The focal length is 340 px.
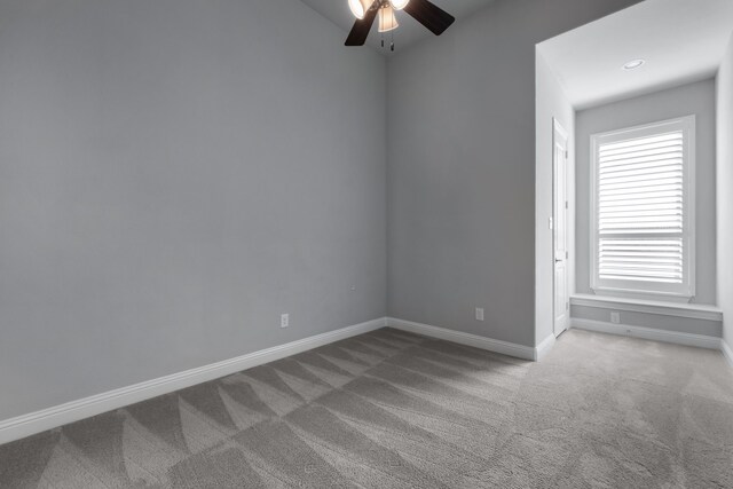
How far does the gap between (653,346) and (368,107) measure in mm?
3980

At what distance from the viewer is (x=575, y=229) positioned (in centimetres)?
442

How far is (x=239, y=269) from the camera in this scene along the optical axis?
2.80 m

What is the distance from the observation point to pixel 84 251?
81.7 inches

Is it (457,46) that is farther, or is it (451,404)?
(457,46)

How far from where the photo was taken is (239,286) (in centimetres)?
281

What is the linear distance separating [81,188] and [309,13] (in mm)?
2583

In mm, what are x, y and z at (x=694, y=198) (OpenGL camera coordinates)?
(3546, 495, -3633)

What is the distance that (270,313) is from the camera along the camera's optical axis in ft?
9.91

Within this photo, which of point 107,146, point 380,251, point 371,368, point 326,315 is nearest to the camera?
point 107,146

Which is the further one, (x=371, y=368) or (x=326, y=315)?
(x=326, y=315)

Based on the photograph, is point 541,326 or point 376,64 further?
point 376,64

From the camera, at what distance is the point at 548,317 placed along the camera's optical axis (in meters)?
3.38

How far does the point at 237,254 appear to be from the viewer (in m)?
2.79

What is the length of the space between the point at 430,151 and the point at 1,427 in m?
3.89

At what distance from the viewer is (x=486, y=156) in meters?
3.31

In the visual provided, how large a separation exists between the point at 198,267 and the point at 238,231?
42cm

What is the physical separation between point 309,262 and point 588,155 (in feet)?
12.5

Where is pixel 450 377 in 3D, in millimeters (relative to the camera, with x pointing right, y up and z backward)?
(672, -1061, -2684)

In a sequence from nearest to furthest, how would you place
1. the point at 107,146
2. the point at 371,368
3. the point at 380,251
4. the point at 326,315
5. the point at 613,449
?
the point at 613,449
the point at 107,146
the point at 371,368
the point at 326,315
the point at 380,251

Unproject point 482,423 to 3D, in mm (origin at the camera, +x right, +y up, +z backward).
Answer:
(699, -1074, -2021)

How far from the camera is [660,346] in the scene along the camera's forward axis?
11.3ft

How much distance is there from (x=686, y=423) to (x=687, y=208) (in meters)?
2.72
